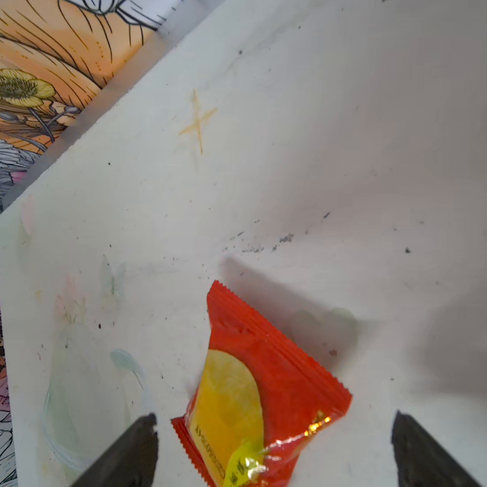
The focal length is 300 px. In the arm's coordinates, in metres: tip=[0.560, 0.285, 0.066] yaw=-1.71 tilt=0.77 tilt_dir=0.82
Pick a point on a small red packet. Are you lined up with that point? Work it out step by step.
Small red packet: at (268, 397)
Going straight down, the gripper lands at: (312, 400)
Gap right in the picture ≈ -0.020 m
Gap up in the picture ≈ -0.004 m
Picture right, in the arm's axes = (cos(yaw), sin(yaw)) = (cos(-1.71), sin(-1.71)) = (-0.139, -0.990)
Picture up, in the arm's axes = (-sin(yaw), cos(yaw)) = (0.990, -0.139)
Move = gap right · picture right + gap up · picture up = -0.020 · (-0.139, -0.990) + (-0.004) · (0.990, -0.139) = (-0.001, 0.020) m
Target = tip + move = (0.560, 0.285) + (-0.001, 0.020) = (0.559, 0.305) m
Length of the move = √((-0.001)² + 0.020²) = 0.02002 m
Lined up (within 0.02 m)? 0.02002 ≥ 0.02, so no
